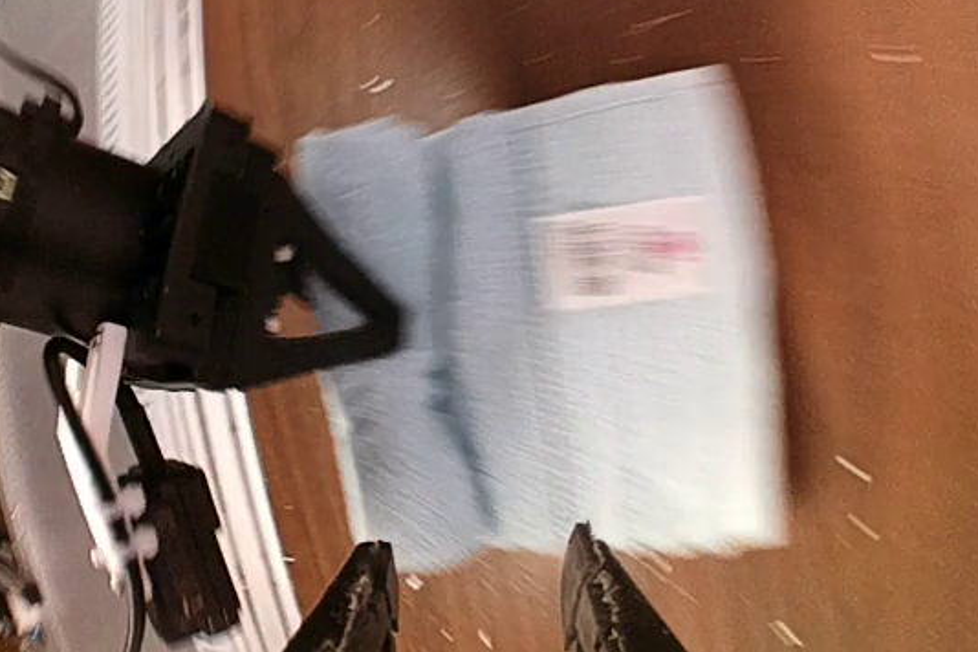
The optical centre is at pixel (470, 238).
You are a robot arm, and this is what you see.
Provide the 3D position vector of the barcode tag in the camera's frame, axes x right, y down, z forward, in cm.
(5.4, 0.4, 19.7)
